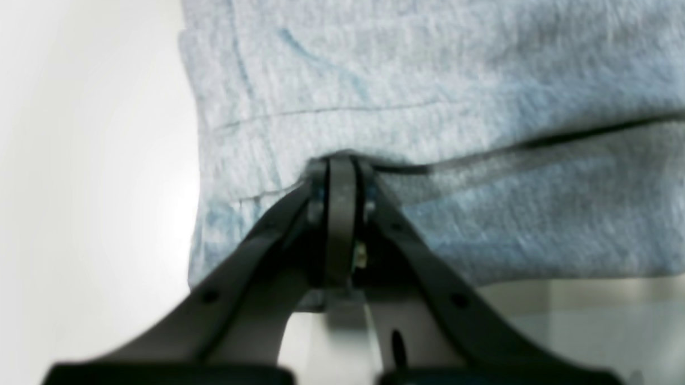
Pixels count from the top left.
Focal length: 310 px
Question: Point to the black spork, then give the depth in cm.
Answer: can't see any black spork

Question: Tell me the distance from the viewpoint to the T-shirt at column 453, row 76.
Answer: 12.6 cm

